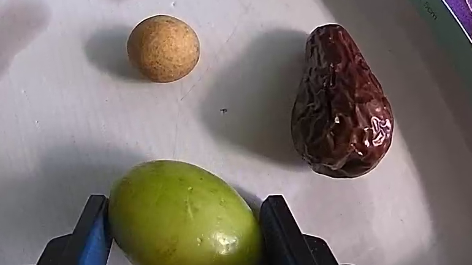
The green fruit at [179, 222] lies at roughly ten centimetres from the camera.
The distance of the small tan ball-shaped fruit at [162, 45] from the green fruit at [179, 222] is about six centimetres.
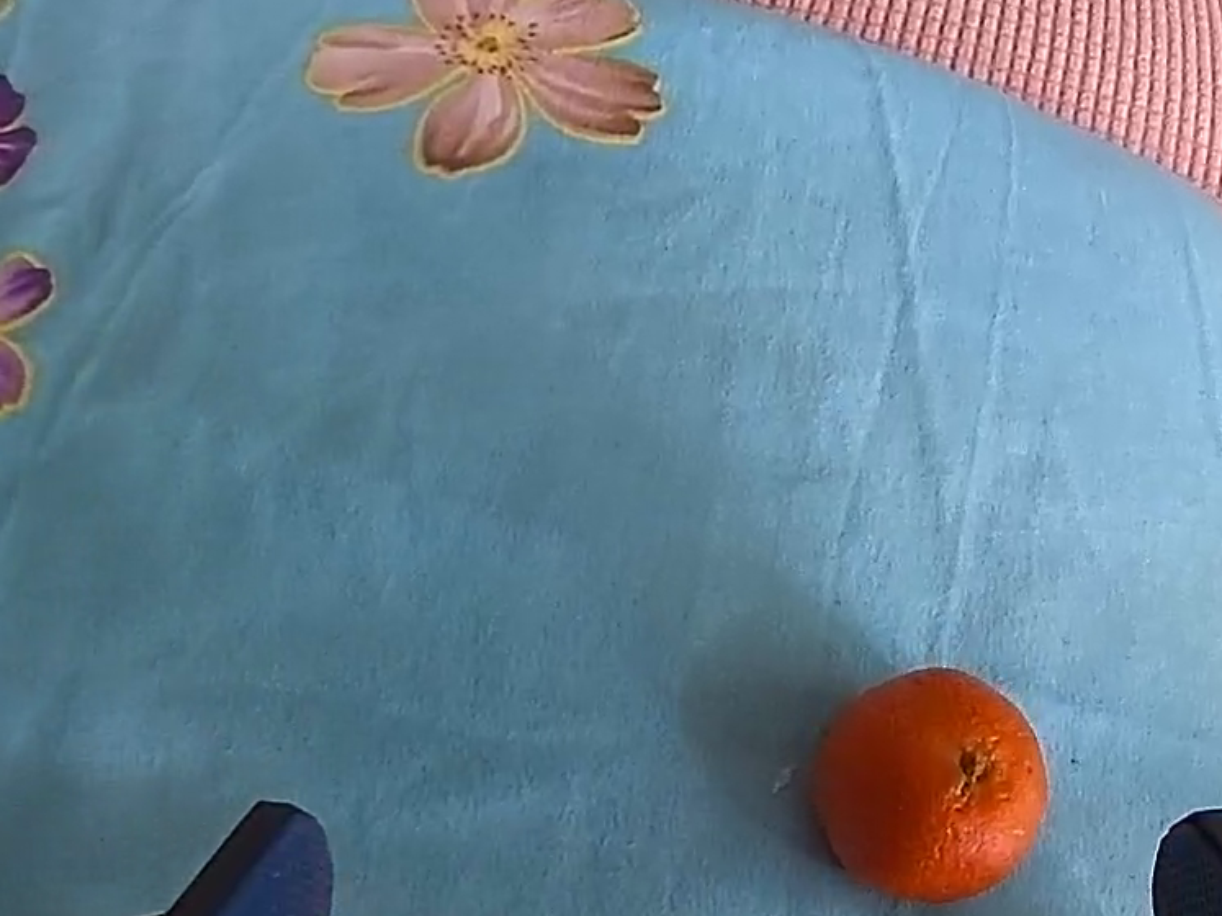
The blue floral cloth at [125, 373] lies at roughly seventeen centimetres from the camera.
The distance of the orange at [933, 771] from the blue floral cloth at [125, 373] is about sixteen centimetres.
